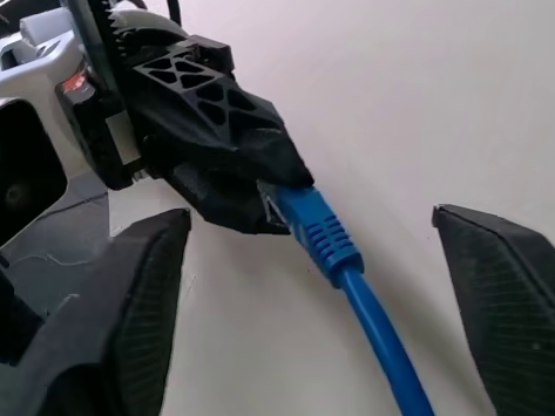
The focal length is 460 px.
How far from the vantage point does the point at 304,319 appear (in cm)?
20.7

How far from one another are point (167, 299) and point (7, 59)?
19.5cm

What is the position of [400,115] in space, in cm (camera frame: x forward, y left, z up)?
(25.7, -6.9, 5.2)

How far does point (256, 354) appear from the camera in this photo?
20.6cm

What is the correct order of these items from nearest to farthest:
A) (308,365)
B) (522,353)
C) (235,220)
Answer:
1. (522,353)
2. (235,220)
3. (308,365)

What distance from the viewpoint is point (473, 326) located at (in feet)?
0.288

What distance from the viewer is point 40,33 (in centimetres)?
20.8

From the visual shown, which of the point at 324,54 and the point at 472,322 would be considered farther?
the point at 324,54

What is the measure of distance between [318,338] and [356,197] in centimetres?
7.3

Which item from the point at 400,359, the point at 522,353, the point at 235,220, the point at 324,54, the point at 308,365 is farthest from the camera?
the point at 324,54

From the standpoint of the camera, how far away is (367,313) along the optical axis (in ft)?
0.321

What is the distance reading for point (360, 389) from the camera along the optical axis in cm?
18.0

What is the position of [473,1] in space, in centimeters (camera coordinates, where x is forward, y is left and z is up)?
(29.7, -12.9, 13.6)

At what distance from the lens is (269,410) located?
0.188 meters

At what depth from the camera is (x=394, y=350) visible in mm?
92

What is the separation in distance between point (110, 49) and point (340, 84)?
7.23 inches

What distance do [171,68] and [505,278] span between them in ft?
0.383

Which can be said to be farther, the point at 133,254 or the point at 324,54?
the point at 324,54

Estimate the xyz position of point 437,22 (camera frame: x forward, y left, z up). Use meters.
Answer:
(0.299, -0.105, 0.122)

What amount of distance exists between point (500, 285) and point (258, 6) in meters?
0.443

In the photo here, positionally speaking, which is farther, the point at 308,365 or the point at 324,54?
the point at 324,54

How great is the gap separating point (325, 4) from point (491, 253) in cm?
36.6

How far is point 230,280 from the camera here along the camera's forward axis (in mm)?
237
